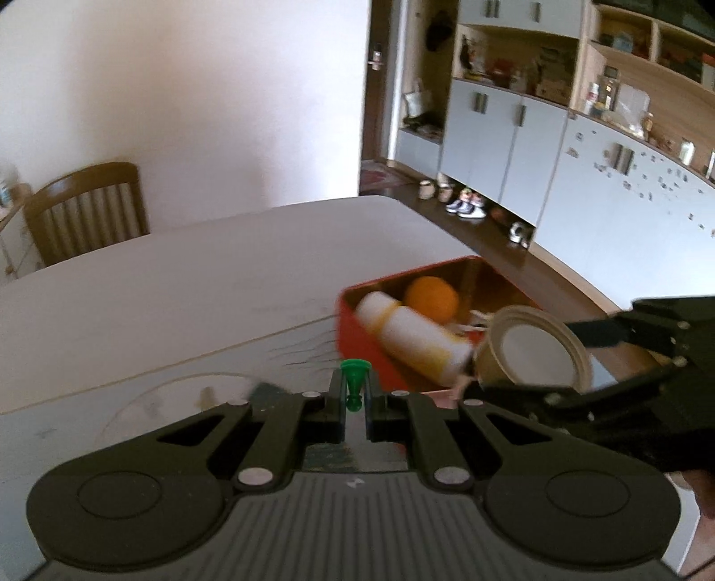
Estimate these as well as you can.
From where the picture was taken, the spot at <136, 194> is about 0.852 m away.
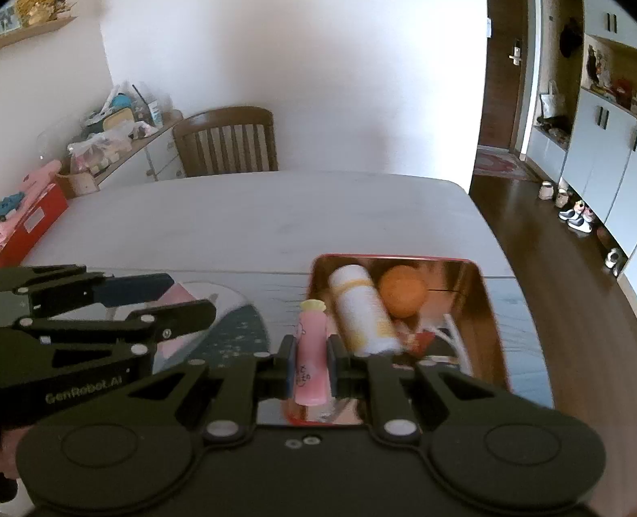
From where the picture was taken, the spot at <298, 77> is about 1.019 m away.
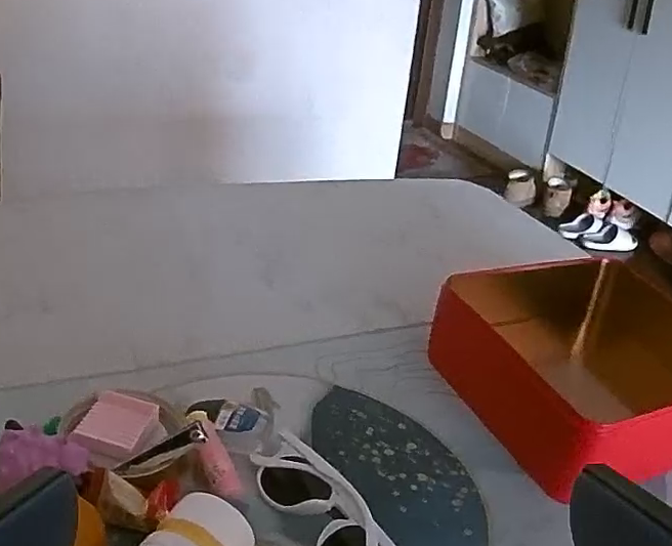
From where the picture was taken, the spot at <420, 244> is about 0.743 m away.
